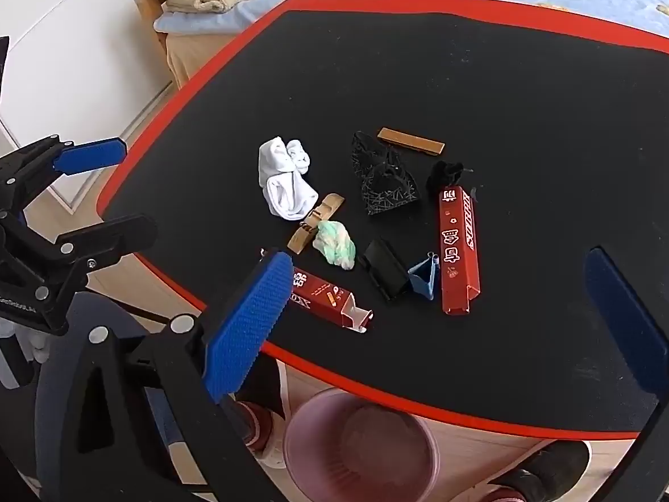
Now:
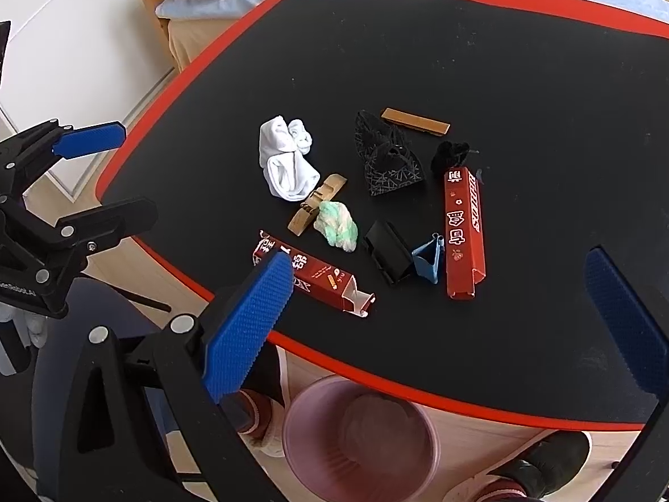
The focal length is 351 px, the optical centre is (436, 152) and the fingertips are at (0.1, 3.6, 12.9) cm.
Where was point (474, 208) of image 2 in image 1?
[469, 227]
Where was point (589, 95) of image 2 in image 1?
[581, 111]
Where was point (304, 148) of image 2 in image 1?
[302, 168]
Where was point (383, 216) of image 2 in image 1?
[380, 235]
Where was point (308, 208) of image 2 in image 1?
[307, 227]
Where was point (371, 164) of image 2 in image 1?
[367, 184]
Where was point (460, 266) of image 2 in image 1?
[455, 283]
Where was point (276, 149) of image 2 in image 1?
[275, 169]
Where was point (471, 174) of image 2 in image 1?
[465, 193]
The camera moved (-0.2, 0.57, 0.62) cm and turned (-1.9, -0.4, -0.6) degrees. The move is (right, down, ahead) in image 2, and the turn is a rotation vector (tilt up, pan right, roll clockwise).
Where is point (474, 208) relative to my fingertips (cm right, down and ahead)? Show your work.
In image 1: (469, 227)
Lens distortion: small
With the camera's turn undone = (469, 227) rotated by (1.9, 0.4, 0.6) degrees = (471, 215)
Parallax in y = 215 - 208 = 7 px, too small to triangulate
Depth ≈ 23.5 cm
Right of the camera = (x - centre x) · depth / focal length = (474 - 436) · 23.5 / 351 = 2.5 cm
Down from the camera = (y - centre y) · depth / focal length = (208 - 152) · 23.5 / 351 = 3.7 cm
From the fingertips = (right, down, depth) - fingertips = (2.5, 3.7, 23.5) - (0.1, 3.6, 12.9) = (2.4, 0.1, 10.6) cm
Between the fingers? no
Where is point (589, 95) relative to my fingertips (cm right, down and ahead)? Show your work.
In image 1: (581, 111)
Lens distortion: small
With the camera's turn undone = (581, 111) rotated by (1.9, 0.4, 0.6) degrees = (585, 101)
Parallax in y = 101 - 95 = 6 px, too small to triangulate
Depth ≈ 31.9 cm
Right of the camera ≈ 15.0 cm
Down from the camera ≈ -5.6 cm
From the fingertips = (right, down, depth) - fingertips = (15.0, -5.6, 31.9) - (0.1, 3.6, 12.9) = (14.9, -9.2, 19.0) cm
Between the fingers? no
